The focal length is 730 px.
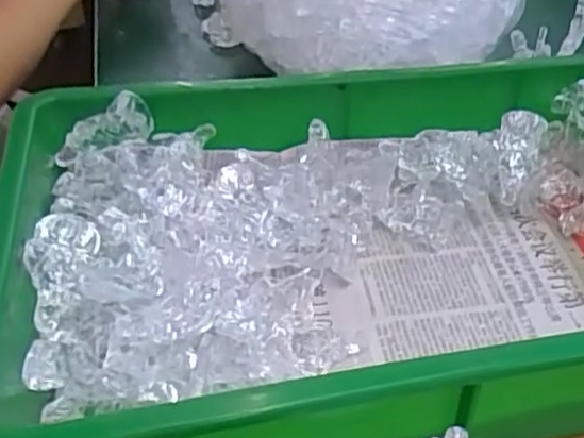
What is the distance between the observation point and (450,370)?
0.988 ft

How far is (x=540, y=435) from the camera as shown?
1.213 ft

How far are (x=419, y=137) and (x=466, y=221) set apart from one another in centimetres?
6.9

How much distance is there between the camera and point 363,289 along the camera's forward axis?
466 mm

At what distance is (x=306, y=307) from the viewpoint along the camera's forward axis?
17.74 inches

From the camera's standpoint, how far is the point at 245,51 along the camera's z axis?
0.728 metres

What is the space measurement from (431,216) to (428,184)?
3.6 centimetres

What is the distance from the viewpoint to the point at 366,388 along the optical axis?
0.976 ft

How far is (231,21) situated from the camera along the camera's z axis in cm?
73.0

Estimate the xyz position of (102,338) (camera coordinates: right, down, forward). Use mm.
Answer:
(-91, 59, 371)

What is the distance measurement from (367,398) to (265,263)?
0.161 m

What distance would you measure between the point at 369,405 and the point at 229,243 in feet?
0.538

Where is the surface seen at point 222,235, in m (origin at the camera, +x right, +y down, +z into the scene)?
(-0.039, 0.010, 0.443)

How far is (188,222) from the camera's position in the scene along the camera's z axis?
1.446 feet

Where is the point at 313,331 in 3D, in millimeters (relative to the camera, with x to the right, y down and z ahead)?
(14, 65, 420)

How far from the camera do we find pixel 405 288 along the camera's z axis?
0.465 metres

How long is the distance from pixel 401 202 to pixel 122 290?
0.210 meters
